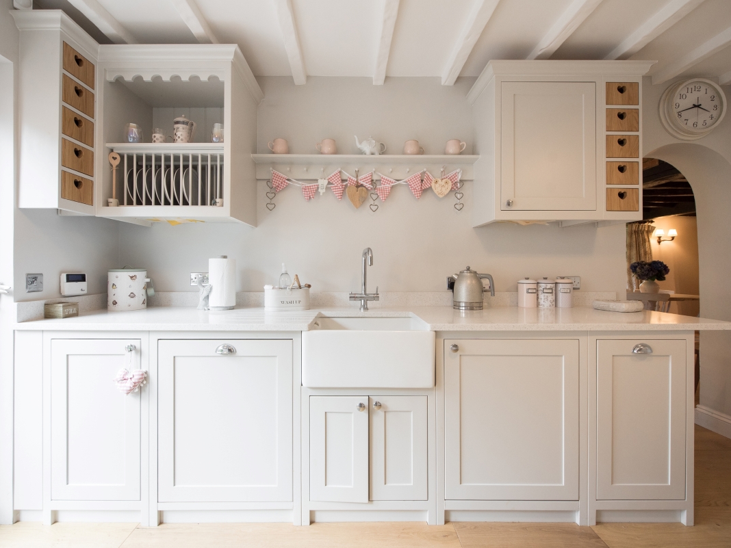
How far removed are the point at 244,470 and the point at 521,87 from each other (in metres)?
2.29

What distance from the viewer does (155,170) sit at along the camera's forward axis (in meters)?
2.08

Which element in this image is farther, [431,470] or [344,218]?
[344,218]

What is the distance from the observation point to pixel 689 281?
21.0 ft

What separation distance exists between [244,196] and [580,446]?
6.67 ft

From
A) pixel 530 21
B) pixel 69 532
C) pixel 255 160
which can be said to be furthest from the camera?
pixel 255 160

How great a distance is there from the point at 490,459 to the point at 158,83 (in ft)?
8.20

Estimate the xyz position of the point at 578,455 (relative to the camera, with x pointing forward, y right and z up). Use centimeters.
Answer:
(181, 93, -80)

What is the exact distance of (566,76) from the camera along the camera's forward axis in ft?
7.01

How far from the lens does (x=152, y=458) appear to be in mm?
1716

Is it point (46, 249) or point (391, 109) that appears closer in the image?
point (46, 249)

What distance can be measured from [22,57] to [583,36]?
2665 mm

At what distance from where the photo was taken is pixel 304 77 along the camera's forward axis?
2.40m

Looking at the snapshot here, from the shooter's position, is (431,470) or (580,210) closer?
(431,470)

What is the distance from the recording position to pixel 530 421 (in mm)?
1802

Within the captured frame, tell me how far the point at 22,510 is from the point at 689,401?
2.96 metres

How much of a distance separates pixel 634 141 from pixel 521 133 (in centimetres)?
60

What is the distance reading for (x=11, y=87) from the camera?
5.53ft

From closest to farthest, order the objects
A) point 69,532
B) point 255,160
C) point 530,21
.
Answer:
1. point 69,532
2. point 530,21
3. point 255,160

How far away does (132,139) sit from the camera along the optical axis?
6.64ft

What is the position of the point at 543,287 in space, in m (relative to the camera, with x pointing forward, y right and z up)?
(2.36, 1.01, -0.08)

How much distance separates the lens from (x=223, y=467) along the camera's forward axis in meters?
1.73

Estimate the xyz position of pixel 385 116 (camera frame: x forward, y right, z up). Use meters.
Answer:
(2.50, 0.12, 0.97)
